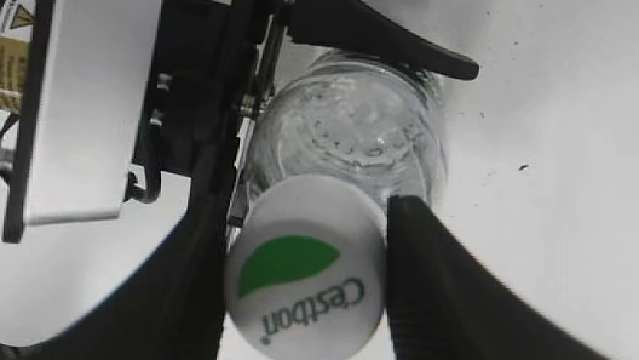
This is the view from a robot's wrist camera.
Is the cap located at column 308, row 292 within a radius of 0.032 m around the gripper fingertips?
yes
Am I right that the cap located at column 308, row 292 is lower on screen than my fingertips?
yes
